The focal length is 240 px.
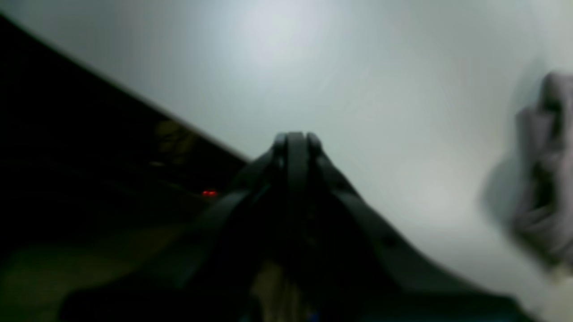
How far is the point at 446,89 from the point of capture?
227 mm

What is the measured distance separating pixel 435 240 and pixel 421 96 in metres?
0.134

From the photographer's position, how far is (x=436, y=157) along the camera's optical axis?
0.739 feet

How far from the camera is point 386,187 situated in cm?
20.8

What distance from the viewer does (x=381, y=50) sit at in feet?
0.667

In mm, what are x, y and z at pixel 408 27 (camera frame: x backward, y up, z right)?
(-212, 120, 103)

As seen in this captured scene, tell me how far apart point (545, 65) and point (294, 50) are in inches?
12.33

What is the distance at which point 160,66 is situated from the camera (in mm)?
150

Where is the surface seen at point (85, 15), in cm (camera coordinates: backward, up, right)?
(-13.7, 8.5, -11.8)

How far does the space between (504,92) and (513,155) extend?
0.069 metres

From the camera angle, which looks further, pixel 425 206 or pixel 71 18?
pixel 425 206

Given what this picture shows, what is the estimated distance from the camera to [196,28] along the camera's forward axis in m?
0.157

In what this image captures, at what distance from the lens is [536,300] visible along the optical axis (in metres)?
0.276

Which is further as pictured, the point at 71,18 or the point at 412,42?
the point at 412,42

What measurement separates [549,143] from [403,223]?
214 mm

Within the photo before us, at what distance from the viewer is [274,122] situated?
174mm

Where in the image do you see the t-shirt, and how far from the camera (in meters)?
[544,175], 0.267 meters

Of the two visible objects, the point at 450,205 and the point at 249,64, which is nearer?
the point at 249,64
